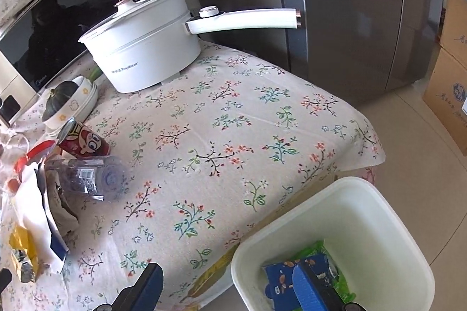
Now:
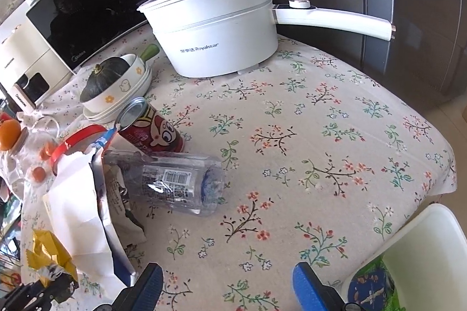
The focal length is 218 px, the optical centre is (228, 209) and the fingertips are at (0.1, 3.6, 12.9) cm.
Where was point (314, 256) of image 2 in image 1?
[185, 228]
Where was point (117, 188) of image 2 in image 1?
[55, 186]
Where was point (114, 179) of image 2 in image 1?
[53, 180]
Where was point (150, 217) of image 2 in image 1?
[83, 209]
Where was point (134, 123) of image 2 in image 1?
[66, 138]
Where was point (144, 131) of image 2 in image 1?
[74, 142]
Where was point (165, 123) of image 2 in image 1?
[91, 135]
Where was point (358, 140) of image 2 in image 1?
[245, 125]
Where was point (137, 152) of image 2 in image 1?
[73, 159]
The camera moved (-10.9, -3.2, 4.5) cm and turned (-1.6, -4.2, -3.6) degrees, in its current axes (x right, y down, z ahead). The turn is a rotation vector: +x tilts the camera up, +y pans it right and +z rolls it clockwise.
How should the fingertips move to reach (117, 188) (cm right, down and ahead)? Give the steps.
In image 1: (55, 186)
Lens distortion: too large to triangulate
Depth: about 20.5 cm
Right of the camera: about -11.6 cm
Down from the camera: about -2.2 cm
From the fingertips = (right, down, depth) - fingertips = (-11.6, -2.2, 20.5) - (0.1, 3.6, 12.9) = (-11.7, -5.8, 7.6) cm
Between the fingers? no
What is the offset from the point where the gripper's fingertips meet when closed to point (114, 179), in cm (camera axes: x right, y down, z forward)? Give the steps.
In image 1: (53, 180)
Lens distortion: too large to triangulate
Depth: about 20.3 cm
Right of the camera: about -11.9 cm
Down from the camera: about -3.2 cm
From the fingertips = (right, down, depth) - fingertips = (-11.9, -3.2, 20.3) - (0.1, 3.6, 12.9) = (-12.0, -6.8, 7.4) cm
Between the fingers? no
